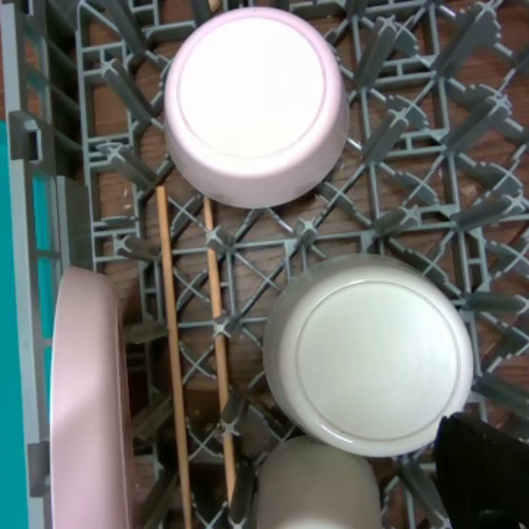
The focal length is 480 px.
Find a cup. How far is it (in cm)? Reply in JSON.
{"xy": [366, 337], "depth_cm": 24.3}
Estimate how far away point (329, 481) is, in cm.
24.7
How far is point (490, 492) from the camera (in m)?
0.08
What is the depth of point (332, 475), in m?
0.25
